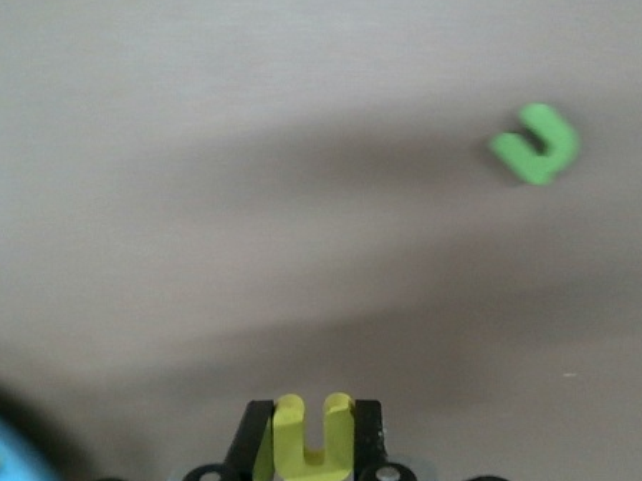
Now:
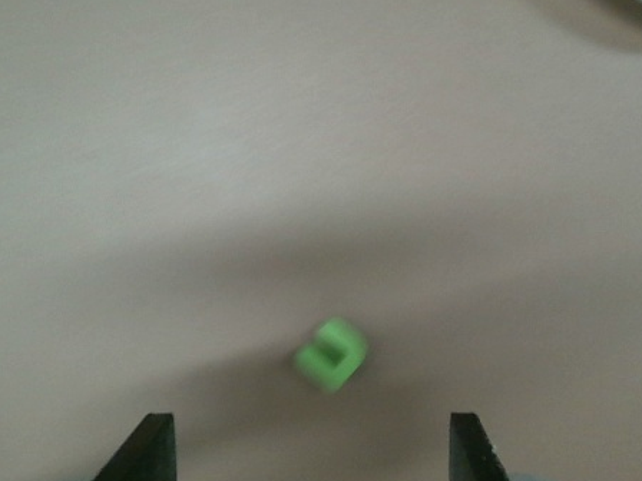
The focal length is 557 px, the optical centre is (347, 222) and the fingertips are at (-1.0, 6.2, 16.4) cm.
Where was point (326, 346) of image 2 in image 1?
[529, 132]
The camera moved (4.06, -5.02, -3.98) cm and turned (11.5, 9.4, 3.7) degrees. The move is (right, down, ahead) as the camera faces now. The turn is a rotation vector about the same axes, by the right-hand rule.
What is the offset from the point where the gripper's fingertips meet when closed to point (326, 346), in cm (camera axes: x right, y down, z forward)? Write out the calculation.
Same point in image 1: (529, 132)
Lens distortion: small
With the camera's turn undone = (529, 132) rotated by (-11.5, -9.4, -3.7) degrees = (428, 238)
Shift in y = 238 − 346 = -108 px
Pixels from centre = 238 − 222 = 16 px
Depth = (focal length × move down − pixels from centre × move ahead) / shift = (557 × (-5.02) − 16 × (-3.98)) / (-108) = (-2796.14 − (-63.68)) / (-108) = -2732.46 / (-108) = 25.3 cm
Right of the camera = (x − centre x) × depth / focal length = (326 − 347) × 25.3 / 557 = -1.0 cm
Down from the camera = (y − centre y) × depth / focal length = (346 − 222) × 25.3 / 557 = 5.6 cm
Offset = (right, down, depth) − fingertips = (-1.0, 5.6, 25.3) − (-1.0, 6.2, 16.4) = (0.0, -0.6, 8.9) cm
Would closing now pinch that exact spot? no
